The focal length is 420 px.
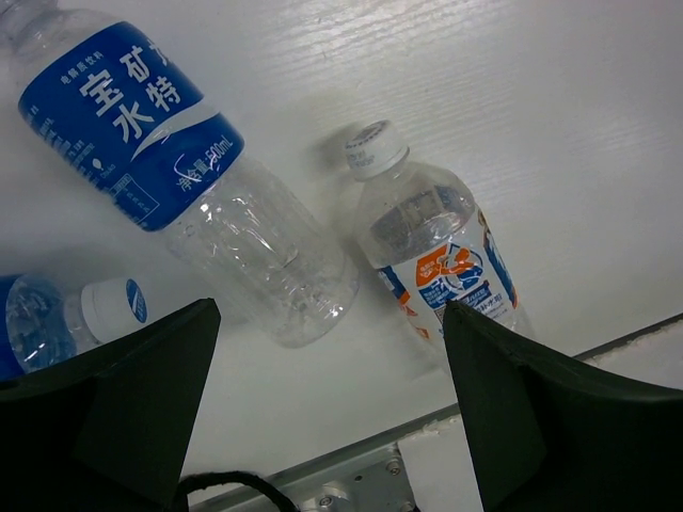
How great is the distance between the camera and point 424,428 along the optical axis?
1.156 feet

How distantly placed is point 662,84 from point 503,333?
0.28 metres

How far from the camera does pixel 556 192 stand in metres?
0.29

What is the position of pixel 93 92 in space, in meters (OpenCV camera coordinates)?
(-0.094, -0.061, 0.154)

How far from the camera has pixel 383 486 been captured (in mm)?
342

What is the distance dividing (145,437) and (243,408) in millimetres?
217

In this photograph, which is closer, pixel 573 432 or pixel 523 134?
pixel 573 432

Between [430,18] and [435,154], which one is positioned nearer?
[430,18]

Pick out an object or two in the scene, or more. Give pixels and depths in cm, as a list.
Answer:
- white-orange bottle (437,256): 21.5 cm
- large blue-label bottle (160,138): 16.5 cm
- smaller blue bottle (64,321): 20.7 cm

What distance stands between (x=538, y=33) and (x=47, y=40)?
25.0 cm

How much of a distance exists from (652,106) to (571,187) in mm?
75

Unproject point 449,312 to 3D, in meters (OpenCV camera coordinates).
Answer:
(0.035, 0.019, 0.142)

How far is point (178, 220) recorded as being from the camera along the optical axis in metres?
0.18

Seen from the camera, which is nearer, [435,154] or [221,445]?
[435,154]

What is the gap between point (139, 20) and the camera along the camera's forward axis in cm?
19.8

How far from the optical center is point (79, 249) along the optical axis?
9.12 inches

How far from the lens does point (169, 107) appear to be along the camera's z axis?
0.17 metres

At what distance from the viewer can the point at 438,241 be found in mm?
213
